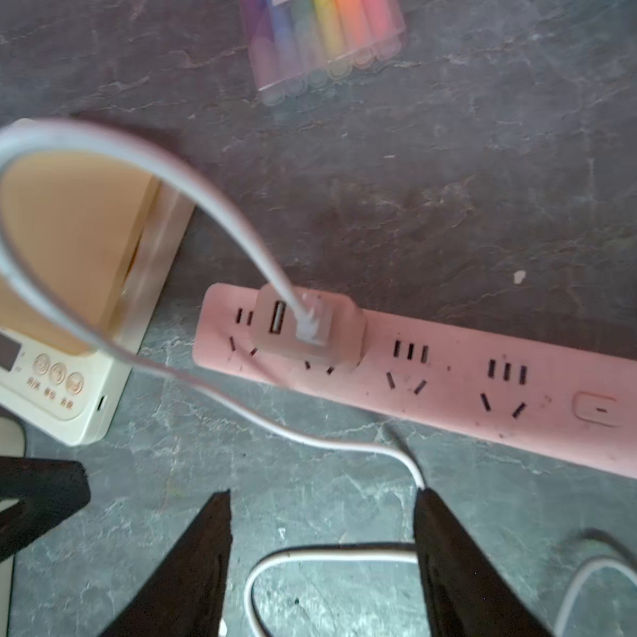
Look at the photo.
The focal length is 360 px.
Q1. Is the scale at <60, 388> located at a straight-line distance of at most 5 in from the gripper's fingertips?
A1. no

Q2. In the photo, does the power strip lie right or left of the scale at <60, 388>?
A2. right

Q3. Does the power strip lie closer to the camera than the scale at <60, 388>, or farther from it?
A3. closer

